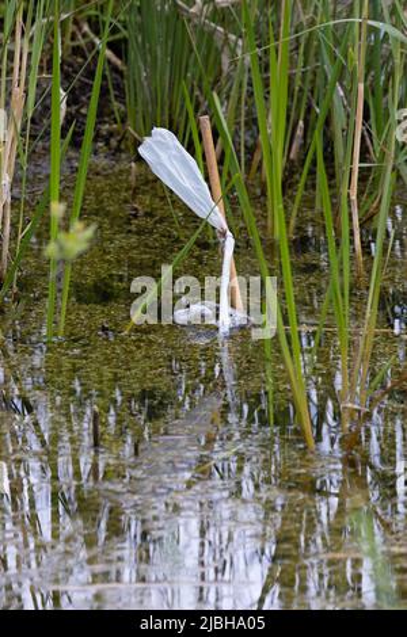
Based on the photo, the length of the white cloth is estimated at 0.46 meters.
